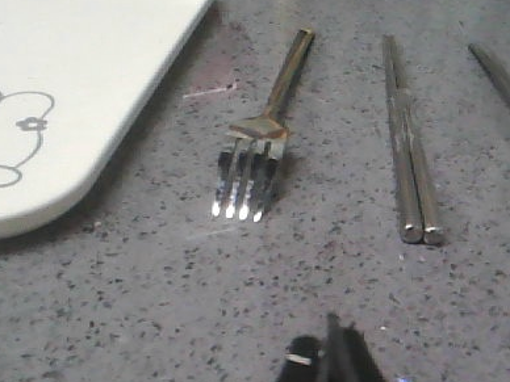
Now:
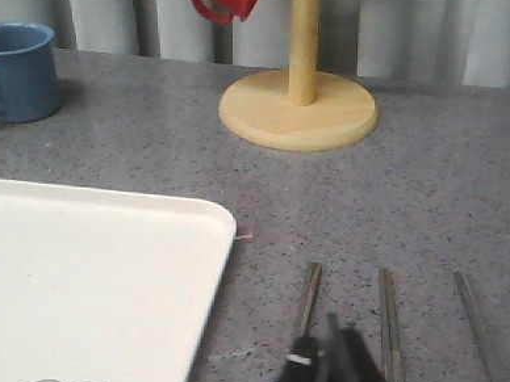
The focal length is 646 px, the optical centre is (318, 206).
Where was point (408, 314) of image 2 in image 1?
[416, 70]
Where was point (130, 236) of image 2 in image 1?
out of view
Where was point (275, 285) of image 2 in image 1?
[261, 42]
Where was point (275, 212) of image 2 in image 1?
out of view
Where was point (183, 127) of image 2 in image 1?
out of view
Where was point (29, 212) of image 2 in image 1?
out of view
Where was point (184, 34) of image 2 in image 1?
out of view
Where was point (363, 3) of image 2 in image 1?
out of view
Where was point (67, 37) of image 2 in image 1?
out of view
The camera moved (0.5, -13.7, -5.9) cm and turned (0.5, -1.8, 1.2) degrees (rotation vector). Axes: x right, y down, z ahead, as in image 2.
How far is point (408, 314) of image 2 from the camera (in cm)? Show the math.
Same point in image 1: (416, 70)
Lens distortion: small
Corrected for the turn = (416, 70) rotated by (-0.5, 1.8, -1.2) degrees = (434, 73)
Parallax in y = 73 − 314 = -241 px
Pixels from centre = 73 − 206 = -133 px
Depth = (focal length × move down − pixels from centre × move ahead) ÷ parallax = (646 × (-13.7) − (-133) × (-5.9)) ÷ (-241) = (-8850.2 − 784.7) ÷ (-241) = -9634.9 ÷ (-241) = 40.0 cm
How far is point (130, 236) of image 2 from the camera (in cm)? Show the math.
Same point in image 1: out of view, so can't triangulate
Depth ≈ 44.3 cm
